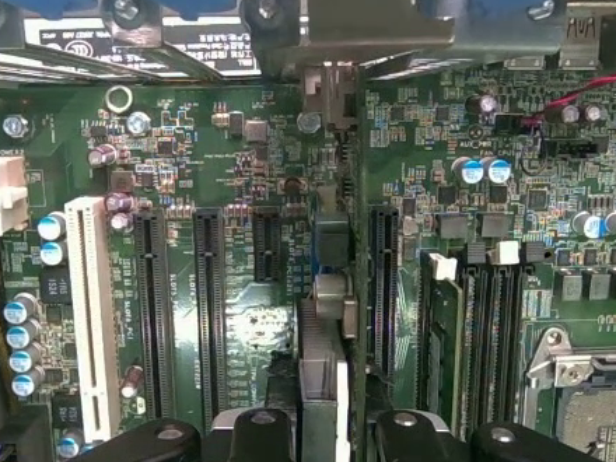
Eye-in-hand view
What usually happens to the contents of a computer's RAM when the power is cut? They are lost, because ordinary RAM needs power to keep its data.
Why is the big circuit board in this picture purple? It isn't purple; the circuit board is green.
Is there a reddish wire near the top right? Yes, a reddish wire runs in from the right edge near the top.
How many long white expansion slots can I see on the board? Just one.
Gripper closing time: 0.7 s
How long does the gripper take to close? The gripper takes 0.7 s to close.
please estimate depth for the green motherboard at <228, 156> approximately 19.2 cm
